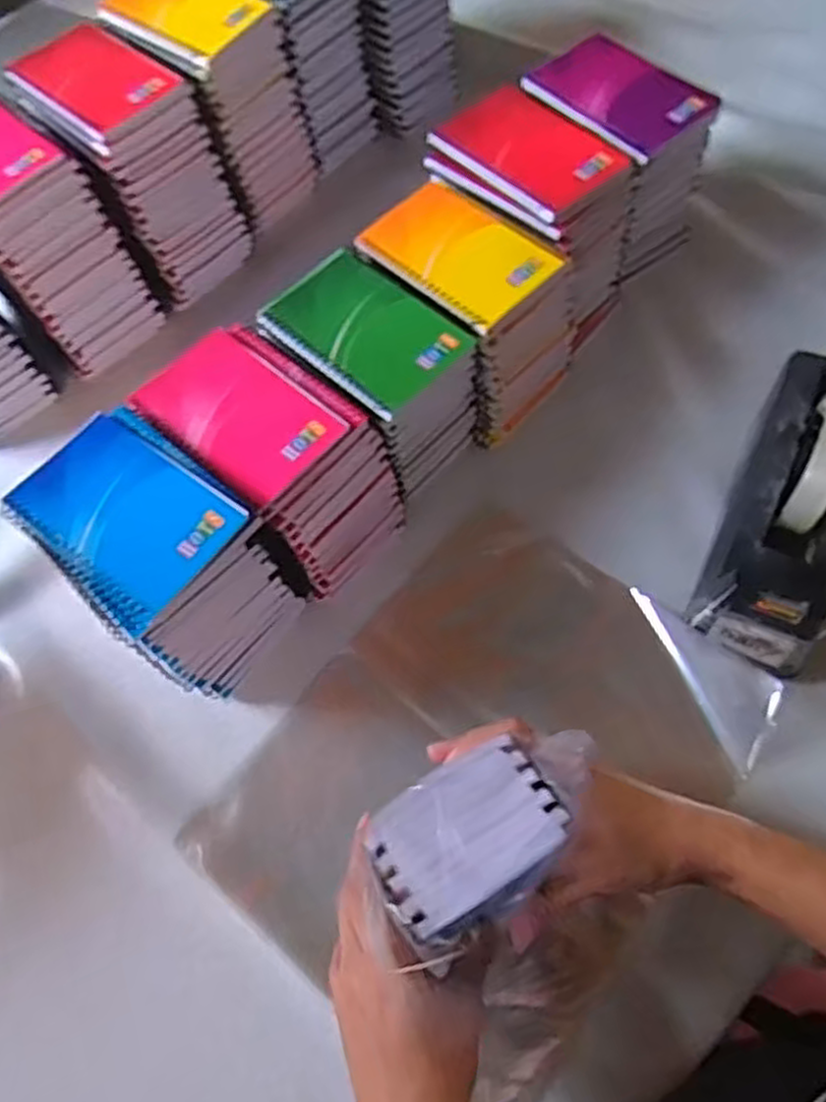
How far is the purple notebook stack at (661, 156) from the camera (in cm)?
65.1
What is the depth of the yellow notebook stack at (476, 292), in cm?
59.7
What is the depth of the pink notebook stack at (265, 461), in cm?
54.2
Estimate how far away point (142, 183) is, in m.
0.61
